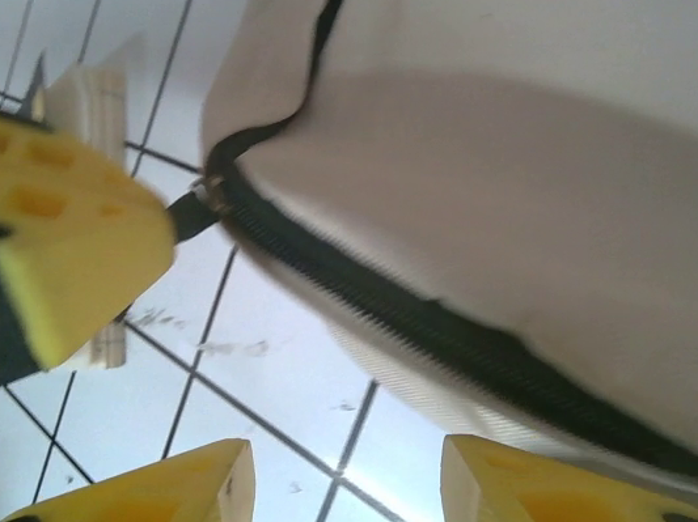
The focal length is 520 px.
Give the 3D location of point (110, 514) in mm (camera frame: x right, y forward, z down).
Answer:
(-32, 68, 34)

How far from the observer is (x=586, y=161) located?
0.159 metres

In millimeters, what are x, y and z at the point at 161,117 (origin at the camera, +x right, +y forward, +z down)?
(-112, 307, -86)

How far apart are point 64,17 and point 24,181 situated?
1.150 feet

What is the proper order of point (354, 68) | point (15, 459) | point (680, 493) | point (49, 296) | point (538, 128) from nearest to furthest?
point (49, 296) → point (680, 493) → point (538, 128) → point (354, 68) → point (15, 459)

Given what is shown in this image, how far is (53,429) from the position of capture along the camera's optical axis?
331 millimetres

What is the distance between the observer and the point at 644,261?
0.146m

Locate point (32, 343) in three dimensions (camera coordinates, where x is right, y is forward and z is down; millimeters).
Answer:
(-66, 106, 17)

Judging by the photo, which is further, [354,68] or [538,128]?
[354,68]

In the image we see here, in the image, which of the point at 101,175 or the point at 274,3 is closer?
the point at 101,175

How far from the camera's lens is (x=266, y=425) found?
0.793 ft

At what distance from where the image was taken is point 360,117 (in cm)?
20.3

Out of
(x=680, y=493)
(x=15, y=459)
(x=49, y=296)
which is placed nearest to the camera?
(x=49, y=296)

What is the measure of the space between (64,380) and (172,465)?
0.995 ft

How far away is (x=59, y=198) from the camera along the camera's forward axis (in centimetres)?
10.6

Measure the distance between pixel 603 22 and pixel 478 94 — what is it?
0.136ft

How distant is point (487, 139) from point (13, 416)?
0.373 meters

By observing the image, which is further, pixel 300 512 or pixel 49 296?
pixel 300 512

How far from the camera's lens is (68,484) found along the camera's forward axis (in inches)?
12.48

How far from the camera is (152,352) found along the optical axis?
0.947 feet

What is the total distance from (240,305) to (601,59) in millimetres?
185

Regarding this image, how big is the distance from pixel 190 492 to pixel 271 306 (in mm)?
180

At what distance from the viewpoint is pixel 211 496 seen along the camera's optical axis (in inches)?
2.66
